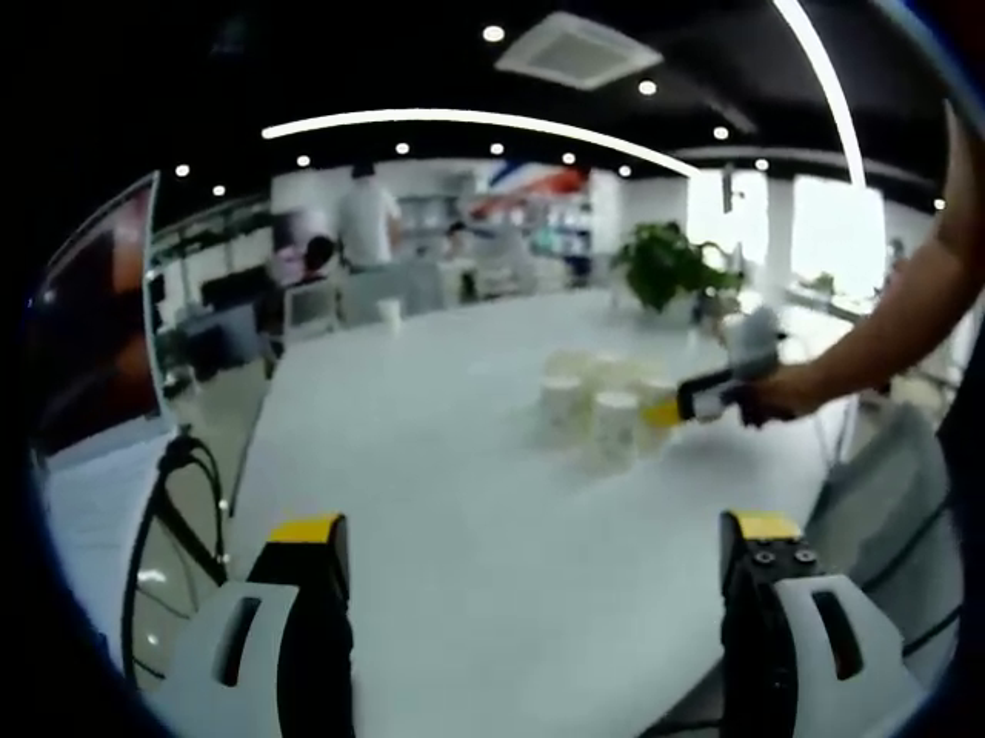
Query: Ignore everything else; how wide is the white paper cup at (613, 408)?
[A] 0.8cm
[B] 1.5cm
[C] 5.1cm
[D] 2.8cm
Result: [C] 5.1cm
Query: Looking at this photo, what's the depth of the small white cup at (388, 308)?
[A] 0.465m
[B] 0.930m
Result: [B] 0.930m
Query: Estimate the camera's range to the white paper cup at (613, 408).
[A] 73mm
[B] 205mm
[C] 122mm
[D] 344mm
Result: [D] 344mm
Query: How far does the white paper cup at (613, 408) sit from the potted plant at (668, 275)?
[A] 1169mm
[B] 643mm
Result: [B] 643mm
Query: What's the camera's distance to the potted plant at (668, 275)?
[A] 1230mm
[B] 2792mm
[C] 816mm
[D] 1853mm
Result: [C] 816mm
